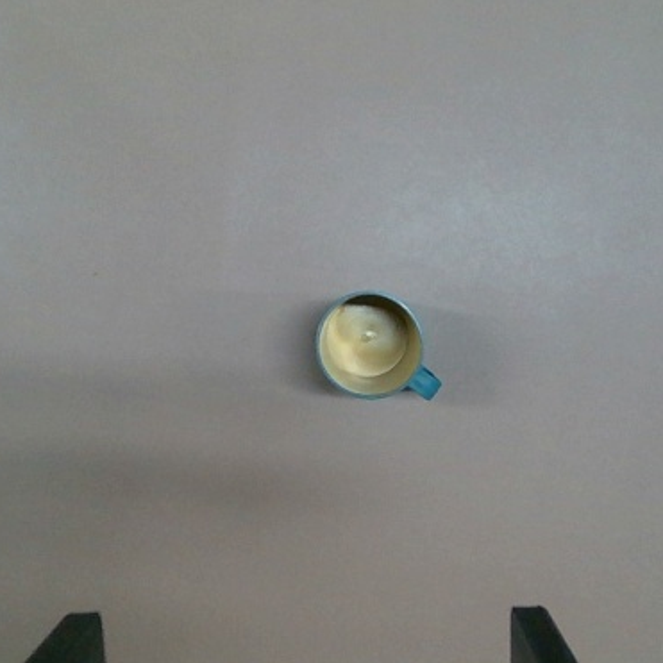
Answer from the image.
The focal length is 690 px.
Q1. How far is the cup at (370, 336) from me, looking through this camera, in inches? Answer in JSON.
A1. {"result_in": 24.4}

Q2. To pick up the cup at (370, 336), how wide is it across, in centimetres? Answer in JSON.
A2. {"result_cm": 9.2}

